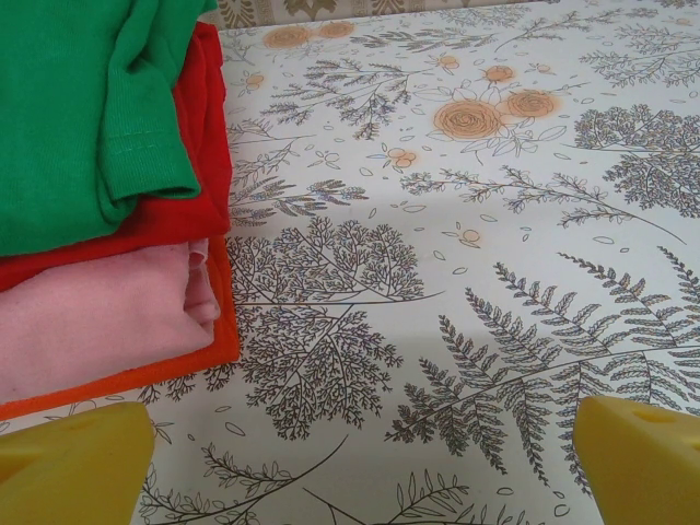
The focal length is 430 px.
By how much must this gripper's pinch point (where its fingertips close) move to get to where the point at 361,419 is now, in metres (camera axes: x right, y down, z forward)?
(0.001, 0.022, 0.060)

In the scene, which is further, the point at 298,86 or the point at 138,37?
the point at 298,86

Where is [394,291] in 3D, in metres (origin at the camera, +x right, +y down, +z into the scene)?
(0.018, 0.012, 0.186)

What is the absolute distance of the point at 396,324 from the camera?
0.578 ft

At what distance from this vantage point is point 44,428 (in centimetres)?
7.9

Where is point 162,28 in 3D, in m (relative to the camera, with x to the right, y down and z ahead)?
(-0.078, -0.095, 0.171)

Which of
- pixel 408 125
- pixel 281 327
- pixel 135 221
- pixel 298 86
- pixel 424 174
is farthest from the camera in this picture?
pixel 298 86

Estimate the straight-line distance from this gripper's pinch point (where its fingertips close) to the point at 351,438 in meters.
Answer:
0.063

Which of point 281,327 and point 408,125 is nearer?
point 281,327

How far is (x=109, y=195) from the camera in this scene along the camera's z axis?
0.118m

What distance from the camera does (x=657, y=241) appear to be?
0.189 meters

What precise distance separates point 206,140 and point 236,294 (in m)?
0.072

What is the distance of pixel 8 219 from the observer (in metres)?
0.109

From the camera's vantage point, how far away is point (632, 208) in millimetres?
202

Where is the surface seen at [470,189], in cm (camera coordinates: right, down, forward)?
(6.0, -3.8, 21.9)

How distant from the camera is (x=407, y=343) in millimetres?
170

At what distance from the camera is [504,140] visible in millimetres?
241

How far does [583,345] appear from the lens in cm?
16.3

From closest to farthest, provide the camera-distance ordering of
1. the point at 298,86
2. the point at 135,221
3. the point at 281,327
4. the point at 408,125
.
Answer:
the point at 135,221
the point at 281,327
the point at 408,125
the point at 298,86

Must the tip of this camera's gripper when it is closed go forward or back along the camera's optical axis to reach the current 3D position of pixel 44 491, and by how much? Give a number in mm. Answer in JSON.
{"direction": "back", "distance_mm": 29}

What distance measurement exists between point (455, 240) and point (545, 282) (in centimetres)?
4.3

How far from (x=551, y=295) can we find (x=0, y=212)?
0.619ft

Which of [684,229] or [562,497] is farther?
[684,229]

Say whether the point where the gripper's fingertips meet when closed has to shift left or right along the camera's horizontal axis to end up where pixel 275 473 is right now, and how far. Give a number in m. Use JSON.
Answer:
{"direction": "left", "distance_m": 0.029}

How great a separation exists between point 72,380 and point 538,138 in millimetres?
249

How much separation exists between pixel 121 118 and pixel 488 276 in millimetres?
149

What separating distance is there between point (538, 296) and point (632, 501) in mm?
109
